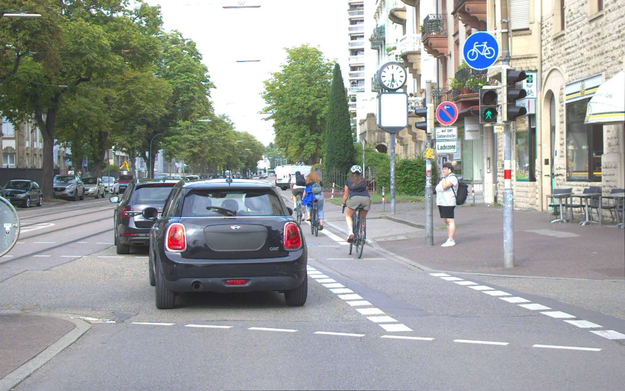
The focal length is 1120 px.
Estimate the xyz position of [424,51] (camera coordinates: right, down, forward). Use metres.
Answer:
(6.37, -7.72, 61.92)

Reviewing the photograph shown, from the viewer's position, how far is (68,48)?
55946 millimetres

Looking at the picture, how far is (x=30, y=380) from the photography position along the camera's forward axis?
8.12m

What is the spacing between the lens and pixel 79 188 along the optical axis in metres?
68.9

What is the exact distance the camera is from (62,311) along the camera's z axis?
1206cm

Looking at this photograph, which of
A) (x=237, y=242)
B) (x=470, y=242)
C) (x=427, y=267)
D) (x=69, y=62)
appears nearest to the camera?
(x=237, y=242)

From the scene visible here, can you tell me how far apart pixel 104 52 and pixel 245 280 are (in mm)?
49693

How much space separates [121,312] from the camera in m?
12.2

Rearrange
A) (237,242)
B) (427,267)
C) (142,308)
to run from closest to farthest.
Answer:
(237,242) → (142,308) → (427,267)

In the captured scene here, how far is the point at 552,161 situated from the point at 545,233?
9.92 meters

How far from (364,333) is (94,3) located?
55.4 meters

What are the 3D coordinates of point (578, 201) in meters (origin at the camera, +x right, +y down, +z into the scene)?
(7.29, 0.28, 30.36)

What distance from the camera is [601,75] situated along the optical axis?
2832 cm

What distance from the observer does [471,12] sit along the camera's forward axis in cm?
4426

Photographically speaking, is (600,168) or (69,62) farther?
(69,62)

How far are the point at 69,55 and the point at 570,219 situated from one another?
35.2m

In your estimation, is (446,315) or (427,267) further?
(427,267)

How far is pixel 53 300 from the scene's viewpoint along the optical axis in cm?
1314

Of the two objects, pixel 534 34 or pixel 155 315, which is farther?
pixel 534 34

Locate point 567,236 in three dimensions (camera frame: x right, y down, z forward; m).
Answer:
(5.28, 0.92, 22.86)

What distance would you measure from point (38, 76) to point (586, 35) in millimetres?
37510

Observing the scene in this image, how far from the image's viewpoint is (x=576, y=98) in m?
30.9

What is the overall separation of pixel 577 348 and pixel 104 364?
4.06 m
